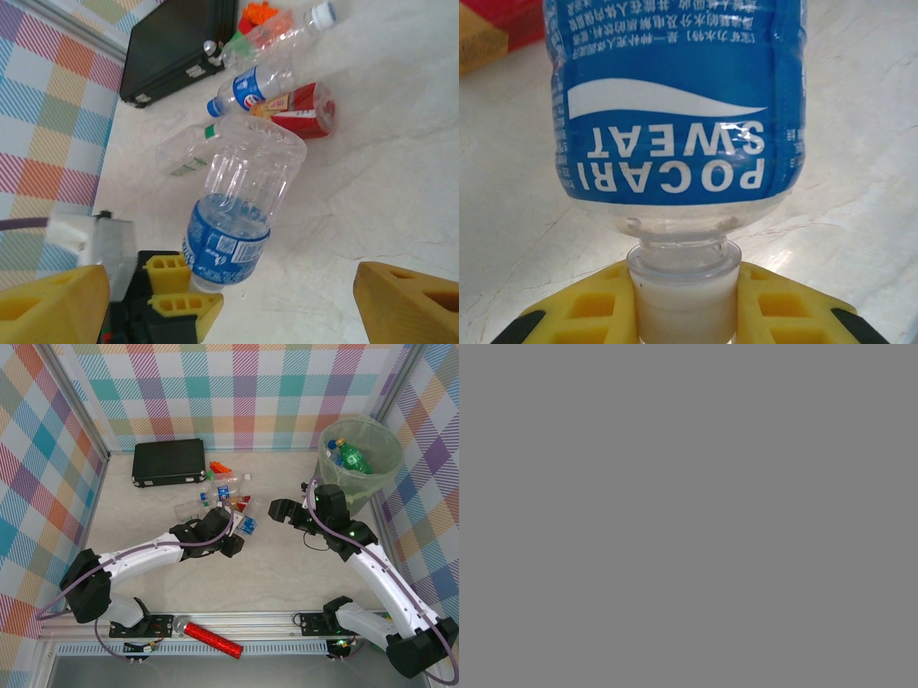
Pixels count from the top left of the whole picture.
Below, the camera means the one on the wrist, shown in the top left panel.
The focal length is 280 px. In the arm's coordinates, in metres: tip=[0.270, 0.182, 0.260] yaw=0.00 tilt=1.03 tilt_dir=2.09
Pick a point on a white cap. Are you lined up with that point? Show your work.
White cap: pixel (323, 15)
Going straight down, the gripper lands at: (392, 281)
Offset right in the image ~ -0.003 m
Offset up in the image ~ 0.308 m
Image right, in the arm's axes = (cos(yaw), sin(yaw)) = (cos(0.00), sin(0.00)) = (1.000, 0.000)
Image up, in the arm's axes = (-sin(yaw), cos(yaw)) = (0.000, 1.000)
Move = offset right * image right + offset up * image up = -0.003 * (1.000, 0.000) + 0.308 * (0.000, 1.000) = (-0.003, 0.308) m
Target = tip + move = (0.270, 0.182) + (-0.003, 0.308) = (0.267, 0.490) m
Distance to move = sqrt((-0.003)**2 + 0.308**2) = 0.308 m
Lined up (within 0.02 m)? 0.308 >= 0.02, so no
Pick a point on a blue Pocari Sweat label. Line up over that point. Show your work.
Blue Pocari Sweat label: pixel (225, 253)
Going straight down, the gripper lands at: (392, 281)
Offset right in the image ~ -0.070 m
Offset up in the image ~ 0.019 m
Image right, in the arm's axes = (cos(yaw), sin(yaw)) = (cos(0.00), sin(0.00)) = (1.000, 0.000)
Image up, in the arm's axes = (-sin(yaw), cos(yaw)) = (0.000, 1.000)
Move = offset right * image right + offset up * image up = -0.070 * (1.000, 0.000) + 0.019 * (0.000, 1.000) = (-0.070, 0.019) m
Target = tip + move = (0.270, 0.182) + (-0.070, 0.019) = (0.200, 0.201) m
Distance to move = sqrt((-0.070)**2 + 0.019**2) = 0.073 m
Already lined up (within 0.02 m)? 0.073 >= 0.02, so no
